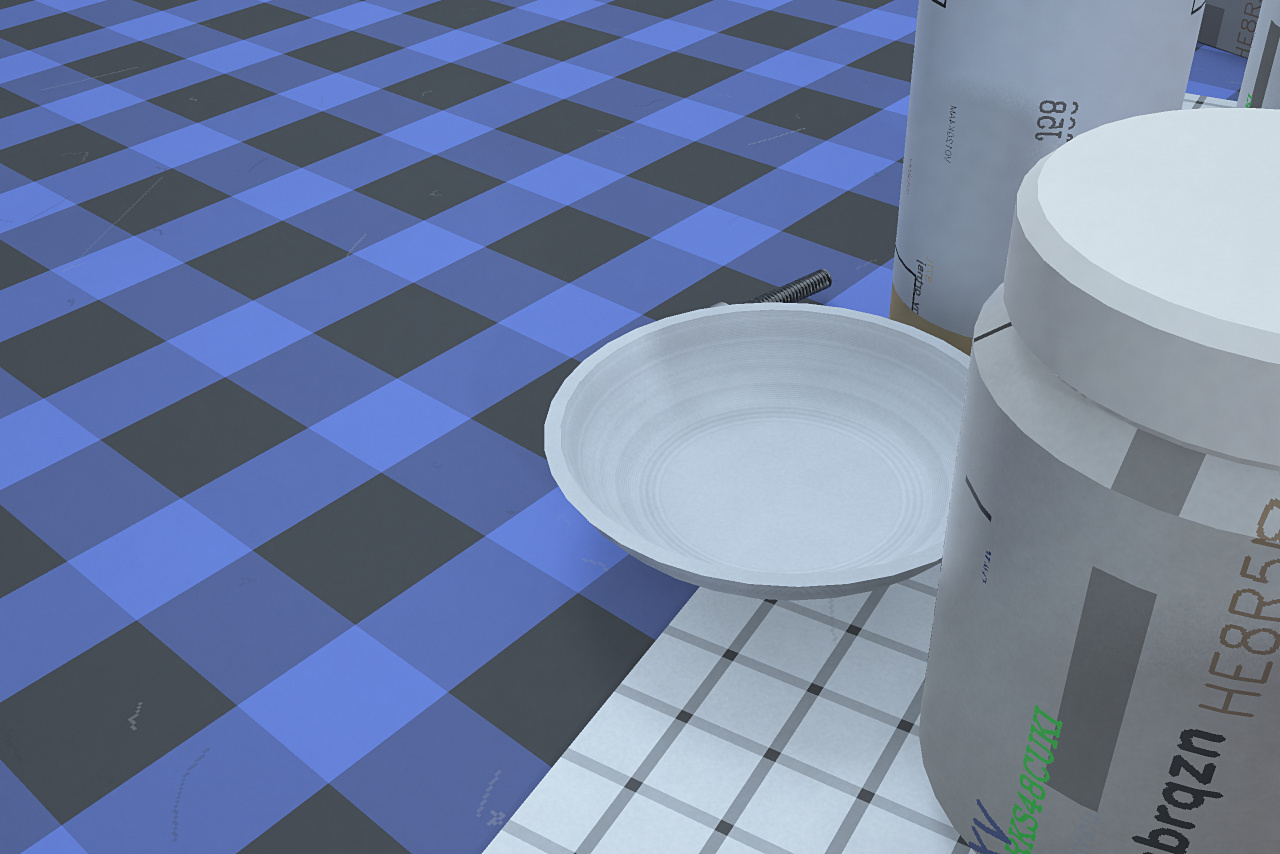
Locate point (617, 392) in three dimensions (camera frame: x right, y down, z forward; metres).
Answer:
(-0.004, -0.007, 0.258)

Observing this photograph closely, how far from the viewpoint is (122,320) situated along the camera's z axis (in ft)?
1.03

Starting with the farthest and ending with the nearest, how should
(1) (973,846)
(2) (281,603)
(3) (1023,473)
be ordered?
(2) (281,603) > (1) (973,846) > (3) (1023,473)

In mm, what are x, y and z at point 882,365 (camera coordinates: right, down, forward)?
(49, -12, 264)

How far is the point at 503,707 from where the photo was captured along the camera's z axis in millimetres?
211

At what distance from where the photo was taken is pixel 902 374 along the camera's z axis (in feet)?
0.86

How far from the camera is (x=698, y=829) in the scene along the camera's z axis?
190 millimetres

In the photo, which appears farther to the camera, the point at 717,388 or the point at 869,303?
the point at 869,303

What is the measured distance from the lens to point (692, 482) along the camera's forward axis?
249 mm

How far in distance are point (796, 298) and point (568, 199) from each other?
0.09 metres

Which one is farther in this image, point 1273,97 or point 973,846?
point 1273,97

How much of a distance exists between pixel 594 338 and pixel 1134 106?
12.6 cm

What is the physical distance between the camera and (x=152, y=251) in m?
0.34

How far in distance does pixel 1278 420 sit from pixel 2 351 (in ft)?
0.92

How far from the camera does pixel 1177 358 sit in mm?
124

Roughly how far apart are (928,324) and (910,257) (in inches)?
0.58

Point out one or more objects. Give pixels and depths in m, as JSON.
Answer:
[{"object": "bowl", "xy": [766, 447], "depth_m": 0.258}]

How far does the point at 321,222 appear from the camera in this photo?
13.98 inches
